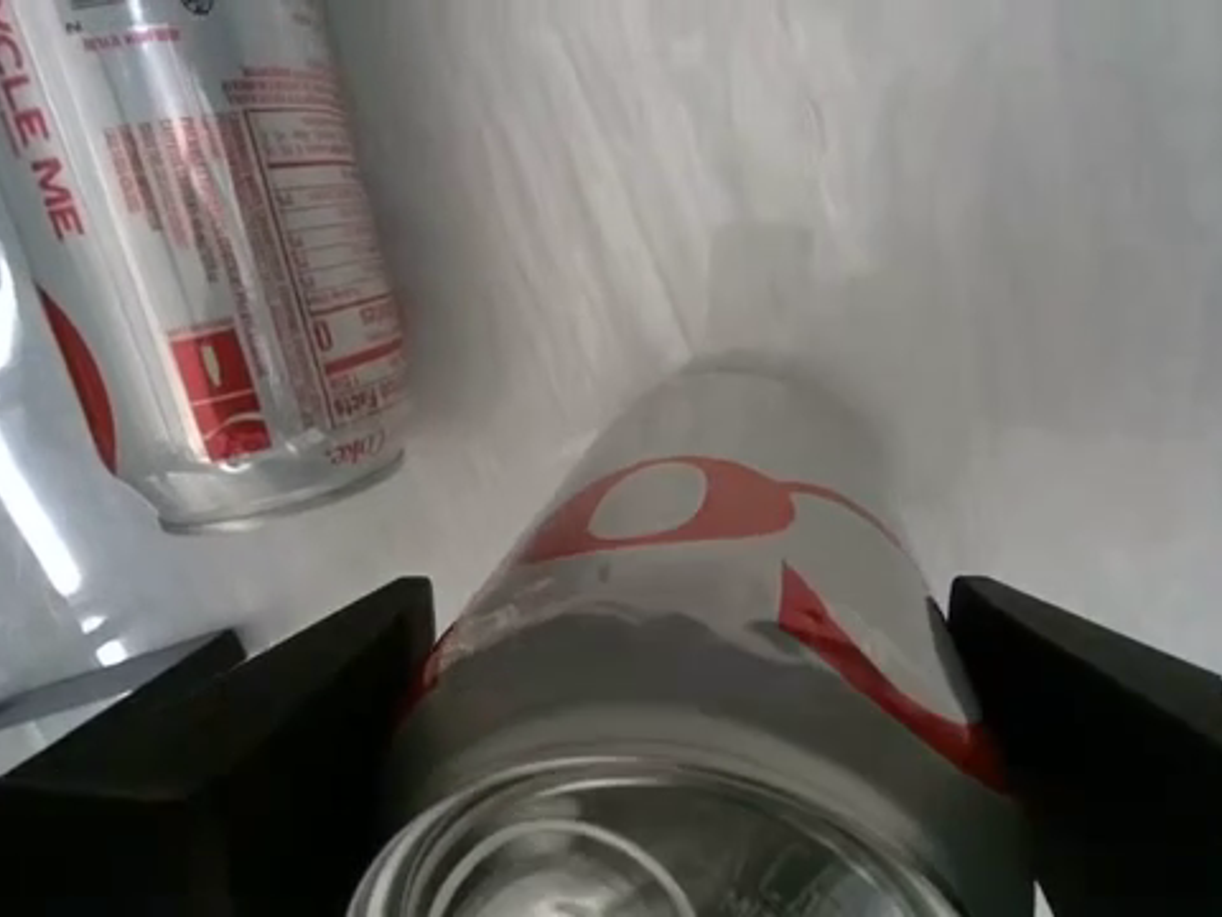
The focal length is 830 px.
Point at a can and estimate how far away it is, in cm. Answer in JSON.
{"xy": [156, 103], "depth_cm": 12.7}
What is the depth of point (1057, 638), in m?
0.084
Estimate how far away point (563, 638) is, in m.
0.075
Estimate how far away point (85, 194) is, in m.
0.131
